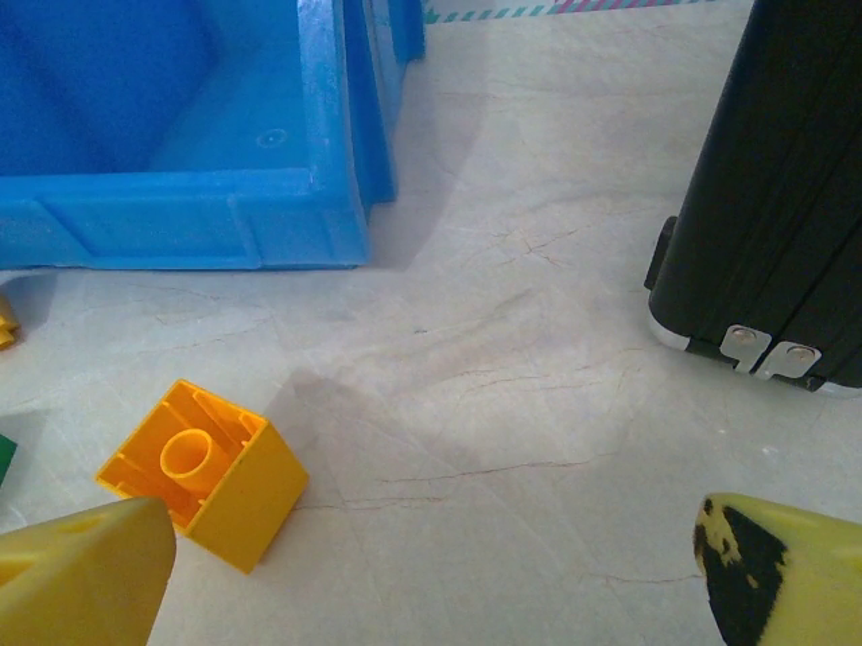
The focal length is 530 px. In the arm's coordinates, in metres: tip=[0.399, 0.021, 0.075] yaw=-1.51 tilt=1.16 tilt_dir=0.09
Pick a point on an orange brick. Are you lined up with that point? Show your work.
Orange brick: at (202, 471)
Spot straight below the gripper: (452, 606)
Offset right in the image ≈ -0.058 m
Offset up in the image ≈ 0.023 m
Image right, in the arm's axes = (cos(yaw), sin(yaw)) = (cos(-1.51), sin(-1.51)) = (0.061, -0.998)
Image up, in the arm's axes = (-sin(yaw), cos(yaw)) = (0.998, 0.061)
Move = offset right × image right + offset up × image up = -0.058 × (0.061, -0.998) + 0.023 × (0.998, 0.061) = (0.019, 0.059) m
Goal = tip + move = (0.399, 0.021) + (0.019, 0.059) = (0.418, 0.080) m
Distance to move = √(0.019² + 0.059²) = 0.062 m
Lined up (within 0.02 m)? 0.062 ≥ 0.02, so no
